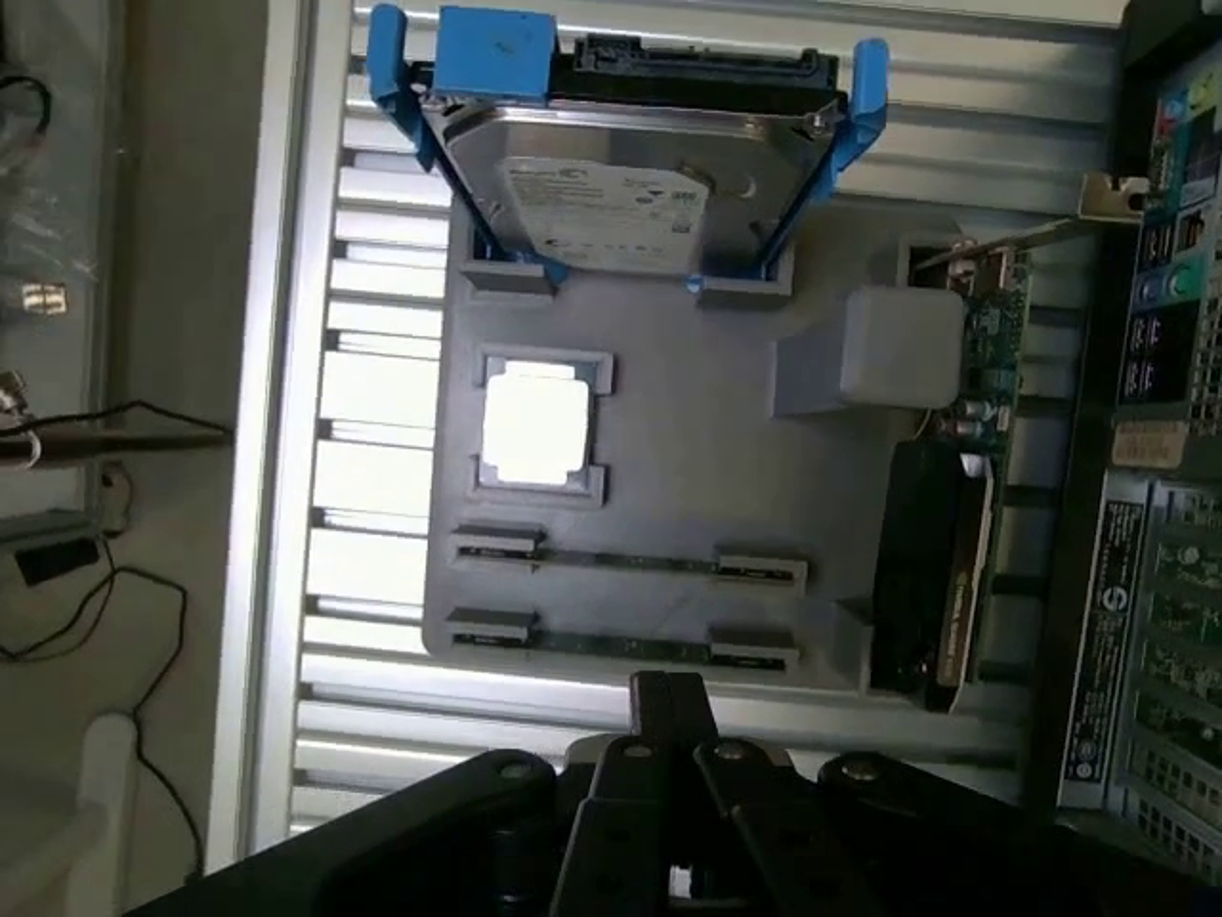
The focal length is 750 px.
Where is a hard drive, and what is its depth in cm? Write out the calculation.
Position in the image: (621, 157)
Edge pixels: (407, 134), (843, 169)
Size in the image = sqrt((843 - 407)**2 + (169 - 134)**2) = 437 px
Actual size ~ 11.2 cm
Depth = focal length * actual size / size in the image = 750 * 11.2 / 437 = 19.2 cm
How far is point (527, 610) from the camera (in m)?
0.327
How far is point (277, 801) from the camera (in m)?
0.340
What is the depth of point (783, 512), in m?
0.322
